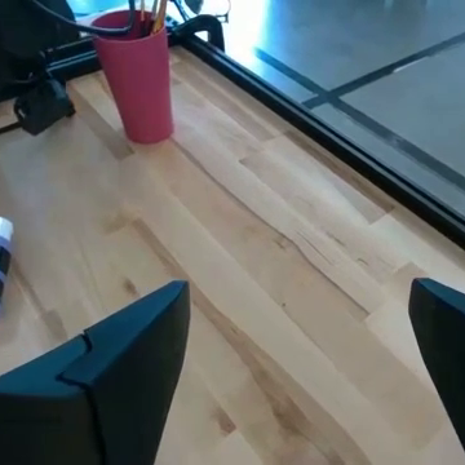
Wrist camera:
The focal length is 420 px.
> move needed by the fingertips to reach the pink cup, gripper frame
5.9 inches to the left / 2.7 inches up / 14.1 inches forward.
